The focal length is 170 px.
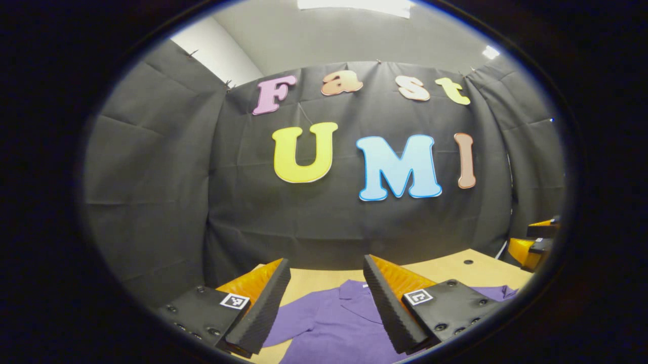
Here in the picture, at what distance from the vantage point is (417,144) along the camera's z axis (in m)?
0.691

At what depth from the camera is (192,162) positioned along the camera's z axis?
0.822m

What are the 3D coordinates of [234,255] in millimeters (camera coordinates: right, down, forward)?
(-567, 504, 828)

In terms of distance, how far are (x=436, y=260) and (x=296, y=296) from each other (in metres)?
0.705

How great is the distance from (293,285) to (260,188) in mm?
587

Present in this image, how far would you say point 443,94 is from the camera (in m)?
0.700

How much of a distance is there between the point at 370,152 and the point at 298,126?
0.446 meters

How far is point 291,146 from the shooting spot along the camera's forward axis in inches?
33.75

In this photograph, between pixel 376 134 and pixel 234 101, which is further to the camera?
pixel 234 101

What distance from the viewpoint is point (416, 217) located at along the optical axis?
668 mm

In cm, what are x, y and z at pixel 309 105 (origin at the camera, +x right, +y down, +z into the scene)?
(-8.6, -56.6, 89.6)

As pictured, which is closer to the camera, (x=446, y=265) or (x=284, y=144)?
(x=446, y=265)

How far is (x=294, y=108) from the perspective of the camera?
0.916 m

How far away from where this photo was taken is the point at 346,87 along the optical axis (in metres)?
0.860

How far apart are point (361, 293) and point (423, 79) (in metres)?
1.466

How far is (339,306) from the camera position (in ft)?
1.304

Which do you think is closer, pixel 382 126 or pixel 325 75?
pixel 382 126
